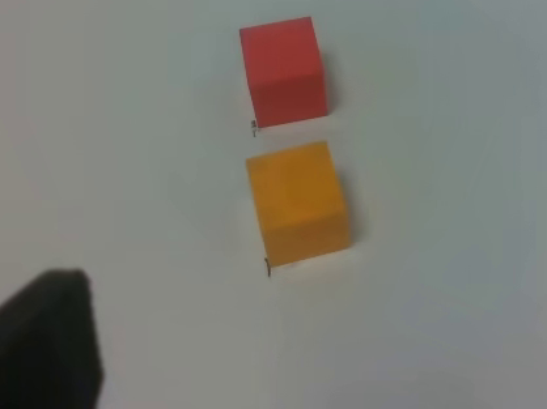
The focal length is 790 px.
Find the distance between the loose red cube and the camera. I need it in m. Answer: Approximately 0.416m
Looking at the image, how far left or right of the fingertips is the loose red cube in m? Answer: Left by 0.022m
